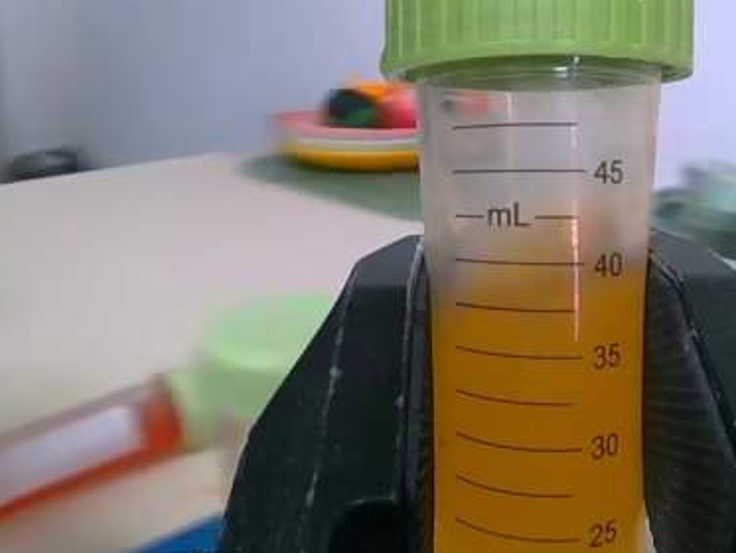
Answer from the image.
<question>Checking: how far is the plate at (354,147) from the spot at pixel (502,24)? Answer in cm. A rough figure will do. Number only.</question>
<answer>69</answer>
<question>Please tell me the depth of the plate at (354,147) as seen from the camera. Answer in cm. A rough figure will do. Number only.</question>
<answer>75</answer>
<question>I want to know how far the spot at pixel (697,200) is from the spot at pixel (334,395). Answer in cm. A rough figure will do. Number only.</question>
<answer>50</answer>
